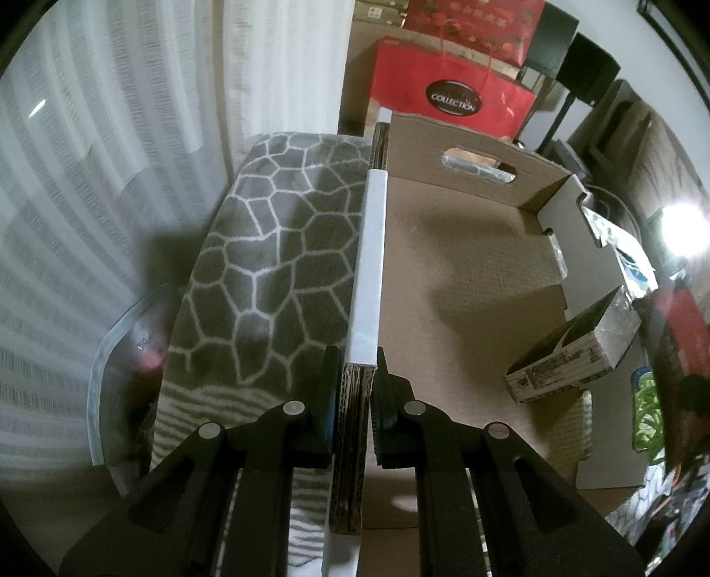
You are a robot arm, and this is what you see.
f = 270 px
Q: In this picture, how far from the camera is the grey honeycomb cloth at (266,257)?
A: 0.167m or so.
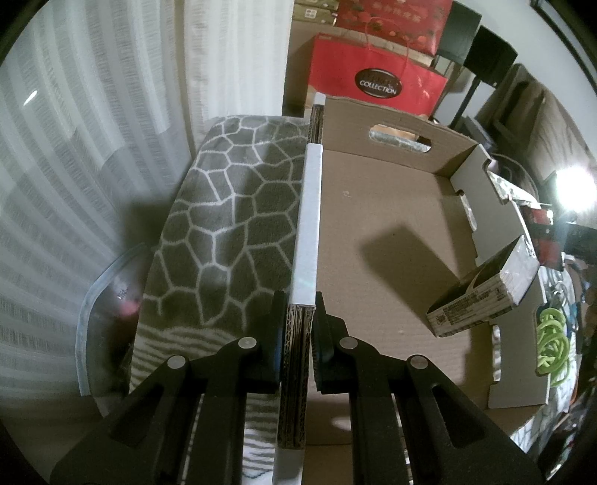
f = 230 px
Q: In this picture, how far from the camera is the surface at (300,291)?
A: 0.082m or so.
